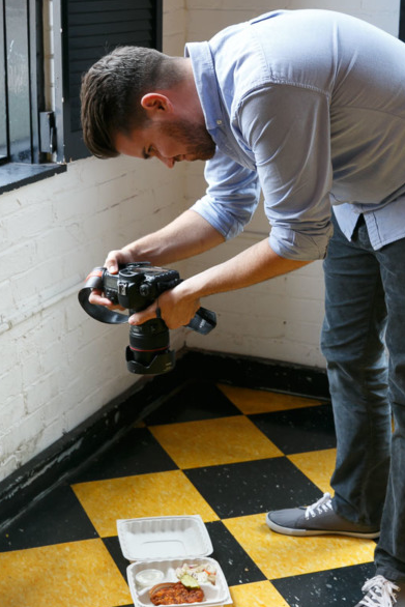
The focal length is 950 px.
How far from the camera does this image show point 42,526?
101 inches

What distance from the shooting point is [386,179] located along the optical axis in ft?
6.33

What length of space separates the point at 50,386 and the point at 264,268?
1080 millimetres

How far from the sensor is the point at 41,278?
260 centimetres

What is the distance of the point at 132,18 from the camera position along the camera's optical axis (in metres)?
2.77

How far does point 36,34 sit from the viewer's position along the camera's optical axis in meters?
2.43

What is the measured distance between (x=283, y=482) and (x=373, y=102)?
53.8 inches

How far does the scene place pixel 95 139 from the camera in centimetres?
181

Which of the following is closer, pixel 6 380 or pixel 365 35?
pixel 365 35

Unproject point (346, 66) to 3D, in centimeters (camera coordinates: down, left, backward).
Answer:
(-44, -27, -178)

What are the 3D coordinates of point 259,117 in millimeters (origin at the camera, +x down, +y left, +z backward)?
(-331, -101, -1688)

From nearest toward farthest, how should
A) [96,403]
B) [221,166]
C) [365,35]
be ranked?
[365,35]
[221,166]
[96,403]

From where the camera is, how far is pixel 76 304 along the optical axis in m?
2.78

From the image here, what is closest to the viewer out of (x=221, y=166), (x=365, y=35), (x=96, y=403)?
(x=365, y=35)

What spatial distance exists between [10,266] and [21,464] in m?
0.58

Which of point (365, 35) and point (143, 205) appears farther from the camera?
point (143, 205)

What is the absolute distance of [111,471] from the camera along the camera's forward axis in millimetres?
2858

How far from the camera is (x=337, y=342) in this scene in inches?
94.5

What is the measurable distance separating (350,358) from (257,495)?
59 centimetres

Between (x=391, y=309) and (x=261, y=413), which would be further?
(x=261, y=413)

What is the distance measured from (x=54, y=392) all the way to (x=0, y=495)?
35 centimetres

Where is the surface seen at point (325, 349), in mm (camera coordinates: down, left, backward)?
(117, -315, -2445)

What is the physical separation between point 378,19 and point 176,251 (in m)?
1.24
